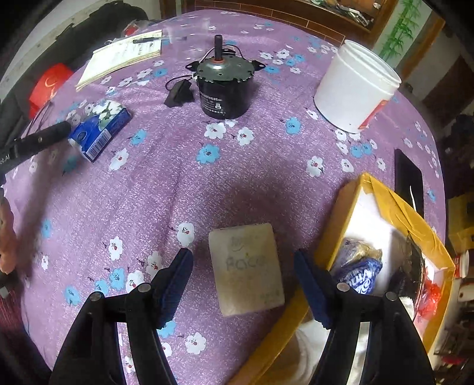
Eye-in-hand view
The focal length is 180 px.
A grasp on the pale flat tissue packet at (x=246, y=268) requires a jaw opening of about forty-seven millimetres.
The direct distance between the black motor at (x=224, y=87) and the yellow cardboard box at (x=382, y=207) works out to one hundred eighty-seven millimetres.
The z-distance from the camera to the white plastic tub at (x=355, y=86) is one hundred thirty-six millimetres.
